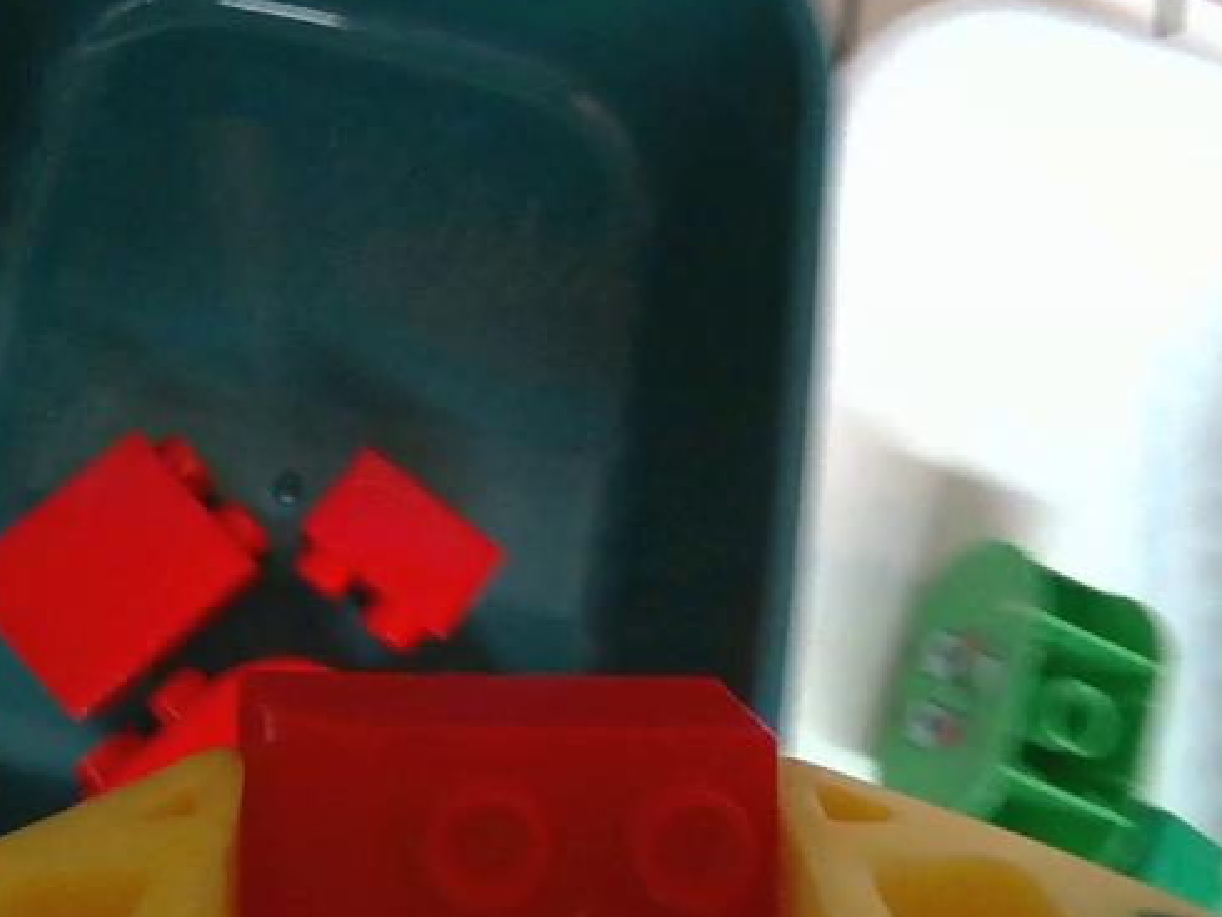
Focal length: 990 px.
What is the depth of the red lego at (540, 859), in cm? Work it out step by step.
Actual size ~ 4.0 cm
Endpoints: (238, 859), (778, 859)
Size in the image = 778 - 238 = 540 px
Distance from the camera = focal length * actual size / size in the image = 990 * 4.0 / 540 = 7.3 cm
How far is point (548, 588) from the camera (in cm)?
21.1
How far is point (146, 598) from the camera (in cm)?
16.5
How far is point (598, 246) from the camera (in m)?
0.23
